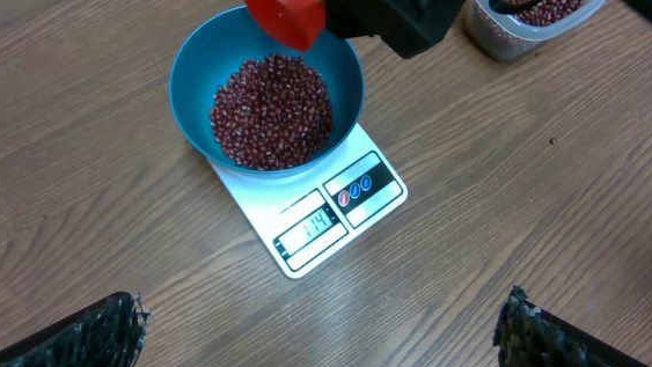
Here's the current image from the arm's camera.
how far apart point (410, 214) and point (357, 247)
Measure in meters.
Answer: 0.068
how far apart point (287, 112) and point (645, 124)
Measure in meters.
Answer: 0.438
how far apart point (434, 80) and point (486, 108)
Measure in meters.
Answer: 0.070
Tell me how far into the scene point (486, 108) sits, measured from the camera. Measure in meters.
Answer: 0.449
Is it point (357, 247) or point (434, 80) that's farther from the camera?
Answer: point (434, 80)
